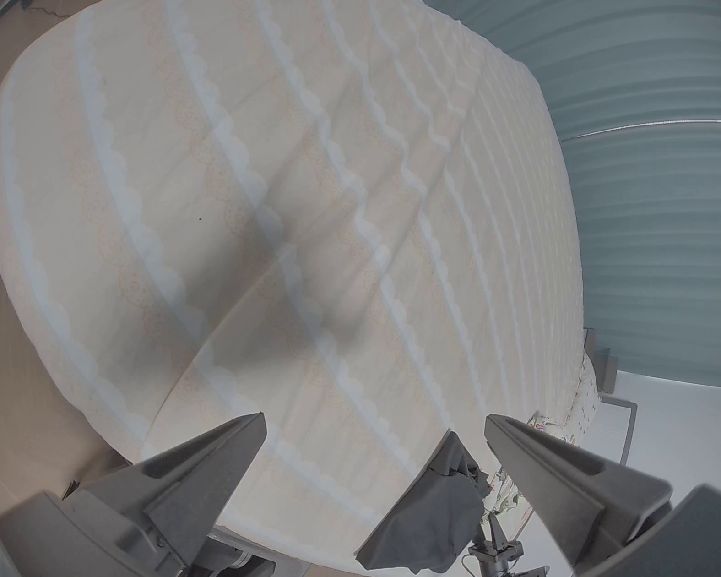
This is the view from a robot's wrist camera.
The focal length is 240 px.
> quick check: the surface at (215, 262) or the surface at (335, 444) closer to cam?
The surface at (215, 262)
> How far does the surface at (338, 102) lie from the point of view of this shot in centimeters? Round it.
18 centimeters
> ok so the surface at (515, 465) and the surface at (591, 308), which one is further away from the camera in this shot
The surface at (591, 308)
